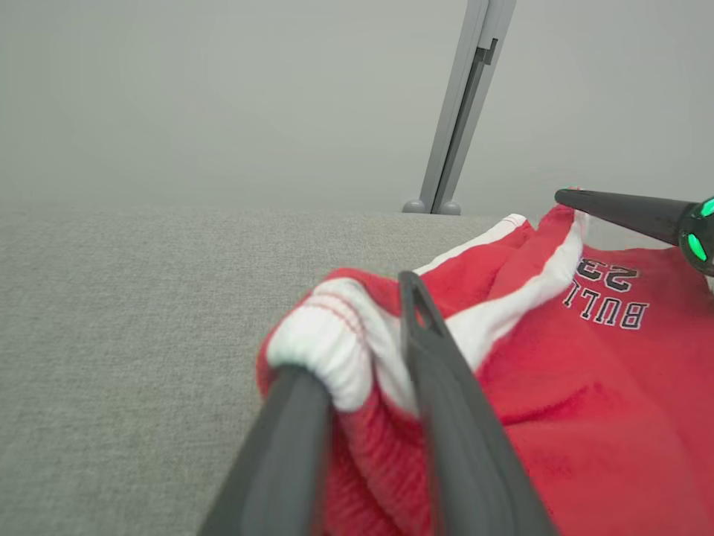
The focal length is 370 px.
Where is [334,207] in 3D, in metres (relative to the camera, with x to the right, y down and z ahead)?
(-0.038, -0.107, 0.640)

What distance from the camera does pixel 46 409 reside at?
15.6 centimetres

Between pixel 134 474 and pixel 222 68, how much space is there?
0.50m

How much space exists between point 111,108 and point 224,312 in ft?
1.54

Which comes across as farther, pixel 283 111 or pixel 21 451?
pixel 283 111

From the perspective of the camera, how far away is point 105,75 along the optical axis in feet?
1.59

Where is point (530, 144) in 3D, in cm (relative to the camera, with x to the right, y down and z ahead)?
(30.2, -21.6, 60.1)

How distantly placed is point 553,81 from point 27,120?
0.77 m

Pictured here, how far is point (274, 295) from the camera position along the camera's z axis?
0.22m

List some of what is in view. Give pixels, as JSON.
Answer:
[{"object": "garment", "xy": [602, 388]}]

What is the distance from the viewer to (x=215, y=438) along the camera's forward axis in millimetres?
153

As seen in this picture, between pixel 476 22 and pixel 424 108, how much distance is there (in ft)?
0.43

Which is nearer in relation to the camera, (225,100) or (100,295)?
(100,295)

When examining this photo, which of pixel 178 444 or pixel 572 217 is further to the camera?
pixel 572 217

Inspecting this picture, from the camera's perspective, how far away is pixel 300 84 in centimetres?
51.2

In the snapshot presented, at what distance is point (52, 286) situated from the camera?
213 millimetres

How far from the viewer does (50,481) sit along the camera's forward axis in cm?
13.6

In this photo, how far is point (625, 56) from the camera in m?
0.52
